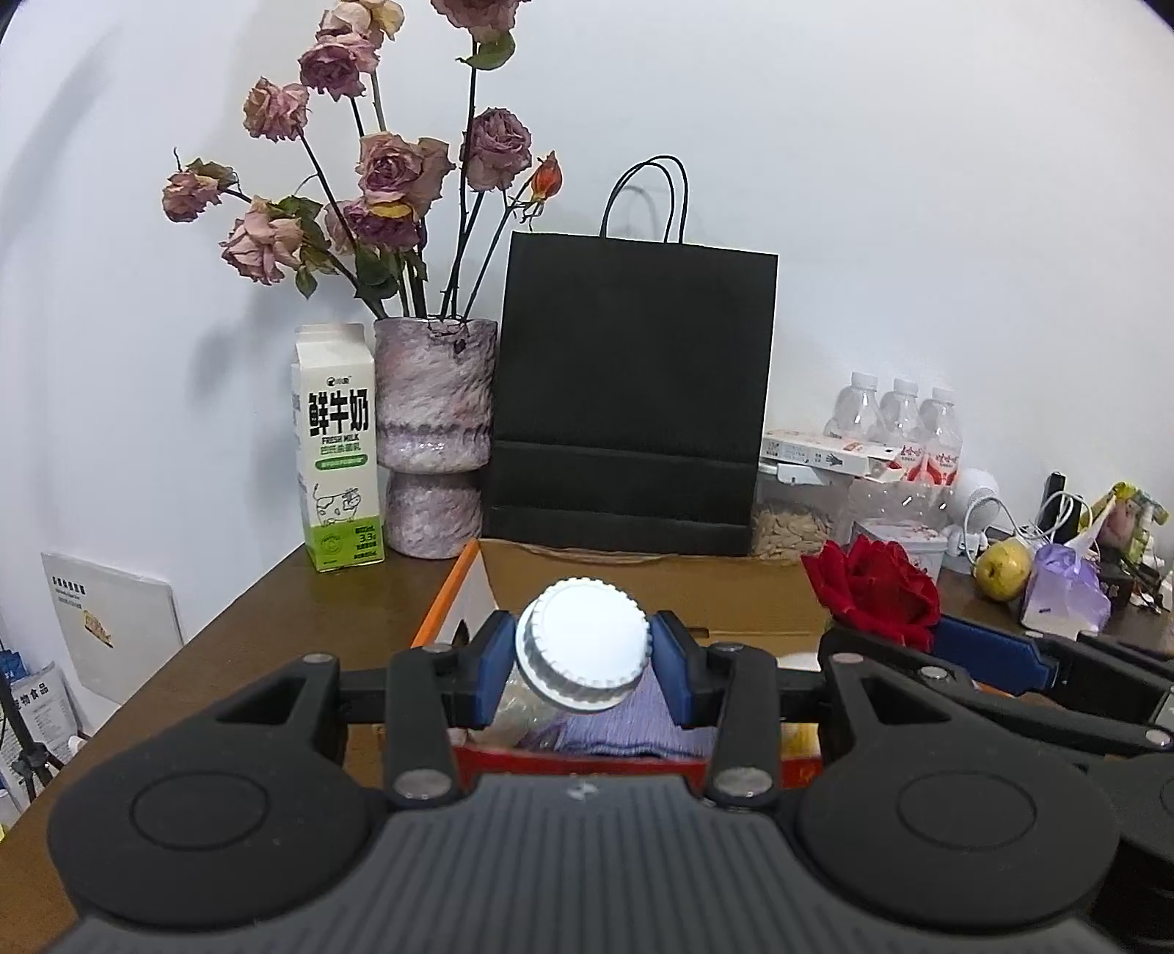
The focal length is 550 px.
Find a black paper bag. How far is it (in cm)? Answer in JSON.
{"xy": [633, 362], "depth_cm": 49.6}
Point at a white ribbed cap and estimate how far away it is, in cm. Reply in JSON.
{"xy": [580, 641], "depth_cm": 14.2}
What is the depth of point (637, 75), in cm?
50.9
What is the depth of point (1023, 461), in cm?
61.7
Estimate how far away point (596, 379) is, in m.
0.502
